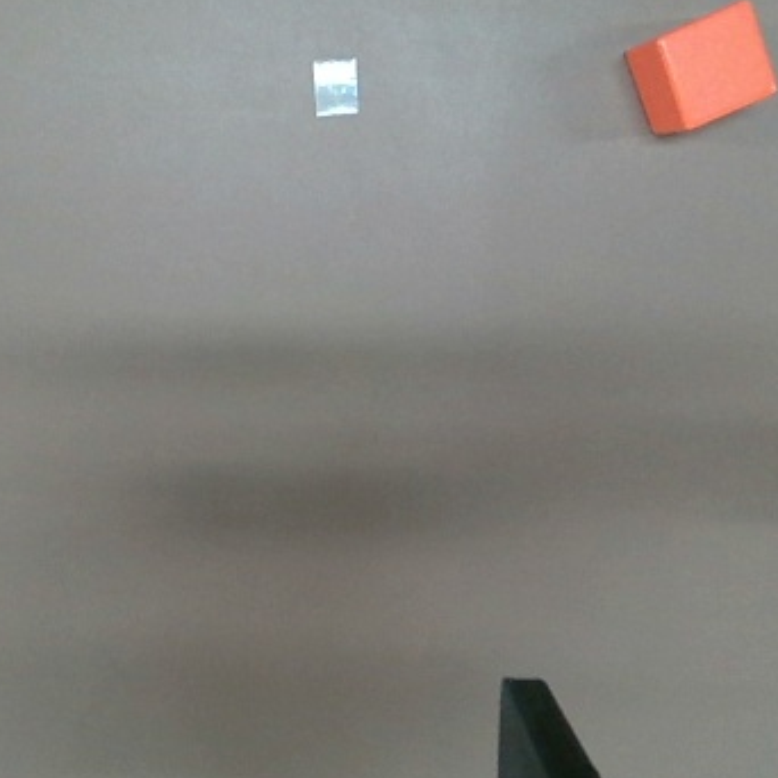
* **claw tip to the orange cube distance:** 41.3cm
